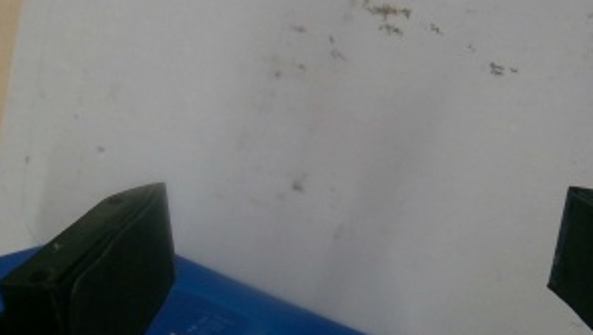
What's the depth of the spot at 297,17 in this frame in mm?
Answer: About 286 mm from the camera.
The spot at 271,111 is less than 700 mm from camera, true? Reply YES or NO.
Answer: YES
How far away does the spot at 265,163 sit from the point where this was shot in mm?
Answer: About 300 mm from the camera.
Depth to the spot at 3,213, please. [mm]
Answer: It's roughly 367 mm from the lens.
